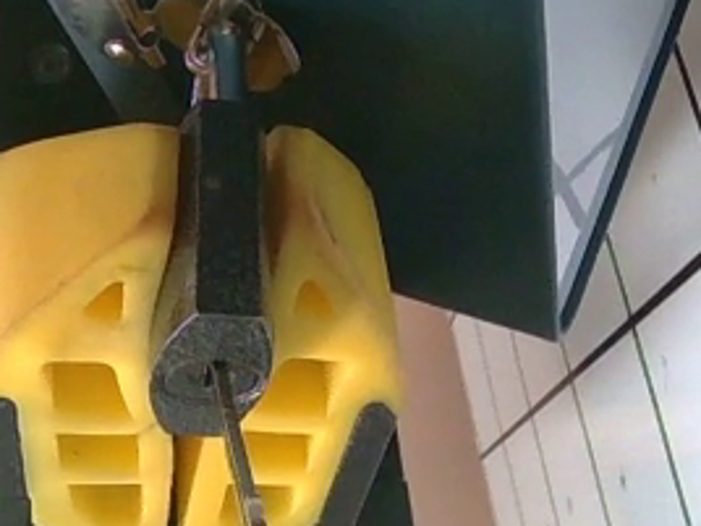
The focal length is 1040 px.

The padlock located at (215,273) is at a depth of ten centimetres.
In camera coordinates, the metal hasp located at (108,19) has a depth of fourteen centimetres.
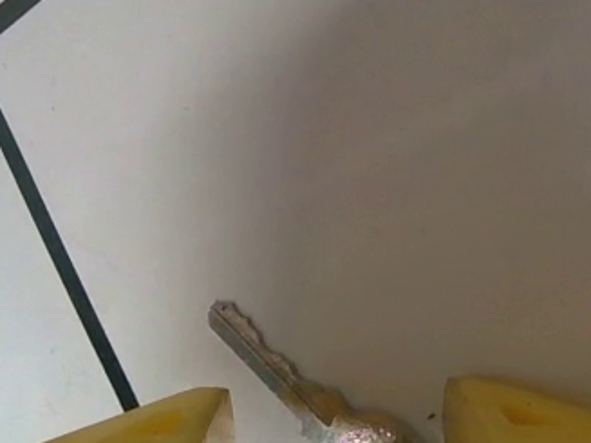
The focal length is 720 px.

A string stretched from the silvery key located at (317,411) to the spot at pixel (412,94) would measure five centimetres.
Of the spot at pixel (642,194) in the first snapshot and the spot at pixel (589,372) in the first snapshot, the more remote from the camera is the spot at pixel (589,372) in the first snapshot.
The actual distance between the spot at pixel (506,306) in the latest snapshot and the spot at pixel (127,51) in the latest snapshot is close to six centimetres.
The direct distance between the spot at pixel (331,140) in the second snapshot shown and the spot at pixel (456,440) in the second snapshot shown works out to four centimetres.
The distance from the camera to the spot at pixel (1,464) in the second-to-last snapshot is thirteen centimetres.
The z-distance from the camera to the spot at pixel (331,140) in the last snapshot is nine centimetres.
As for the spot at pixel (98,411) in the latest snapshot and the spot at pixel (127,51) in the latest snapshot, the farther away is the spot at pixel (98,411) in the latest snapshot.
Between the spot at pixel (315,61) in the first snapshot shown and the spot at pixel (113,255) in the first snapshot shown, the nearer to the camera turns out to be the spot at pixel (113,255) in the first snapshot shown.
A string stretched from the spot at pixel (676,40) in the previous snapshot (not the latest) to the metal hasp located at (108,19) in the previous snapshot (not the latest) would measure nineteen centimetres.
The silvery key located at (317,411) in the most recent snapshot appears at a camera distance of ten centimetres.
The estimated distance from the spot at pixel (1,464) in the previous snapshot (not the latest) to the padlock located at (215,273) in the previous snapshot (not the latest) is five centimetres.
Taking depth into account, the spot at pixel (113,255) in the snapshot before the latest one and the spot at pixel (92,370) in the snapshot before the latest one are two centimetres apart.
